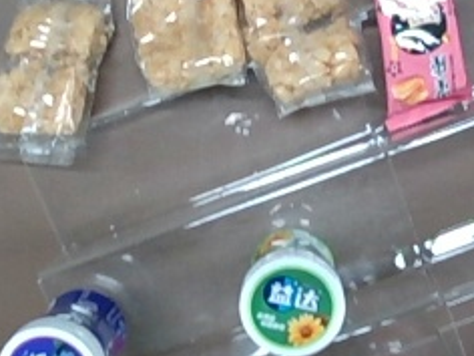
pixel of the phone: no phone visible
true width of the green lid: 5.5 cm
